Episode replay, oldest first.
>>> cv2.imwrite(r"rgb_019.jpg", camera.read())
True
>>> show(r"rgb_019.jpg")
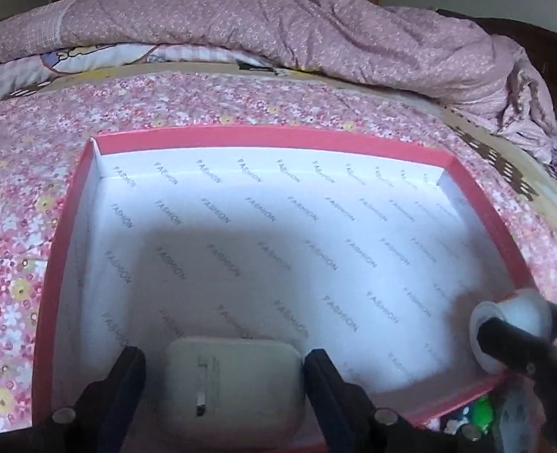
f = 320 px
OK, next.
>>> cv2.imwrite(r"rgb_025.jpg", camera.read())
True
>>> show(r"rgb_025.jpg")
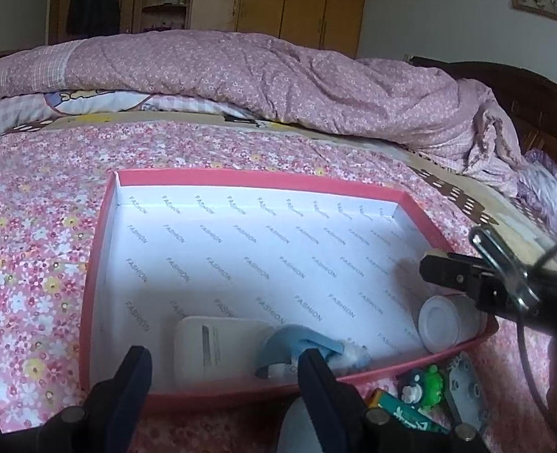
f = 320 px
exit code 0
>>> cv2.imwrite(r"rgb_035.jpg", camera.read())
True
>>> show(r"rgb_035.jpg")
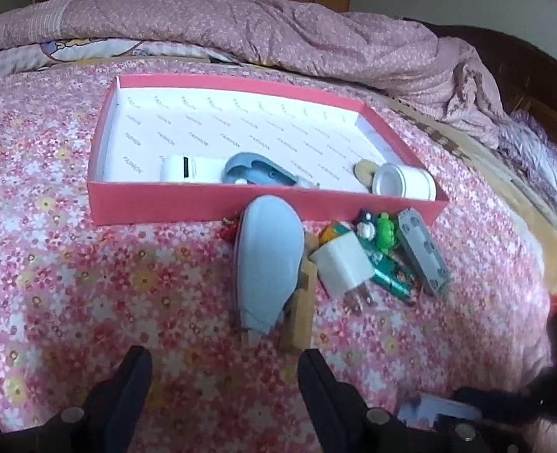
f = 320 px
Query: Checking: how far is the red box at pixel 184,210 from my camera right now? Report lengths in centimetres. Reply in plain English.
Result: About 17.6 cm.
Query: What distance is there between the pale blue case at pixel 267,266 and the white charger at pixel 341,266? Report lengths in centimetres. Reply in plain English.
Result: ~4.2 cm
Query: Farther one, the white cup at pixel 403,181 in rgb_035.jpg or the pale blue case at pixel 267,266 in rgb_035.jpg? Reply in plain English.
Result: The farther one is the white cup.
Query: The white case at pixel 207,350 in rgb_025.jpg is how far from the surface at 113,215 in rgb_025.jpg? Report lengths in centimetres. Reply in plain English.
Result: Just about 13.1 cm.
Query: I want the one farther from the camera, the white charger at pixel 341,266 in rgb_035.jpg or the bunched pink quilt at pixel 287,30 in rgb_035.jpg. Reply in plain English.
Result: The bunched pink quilt is the more distant one.
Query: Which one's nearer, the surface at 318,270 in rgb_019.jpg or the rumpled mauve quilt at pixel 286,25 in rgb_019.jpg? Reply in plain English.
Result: The surface at 318,270 in rgb_019.jpg is closer to the camera.
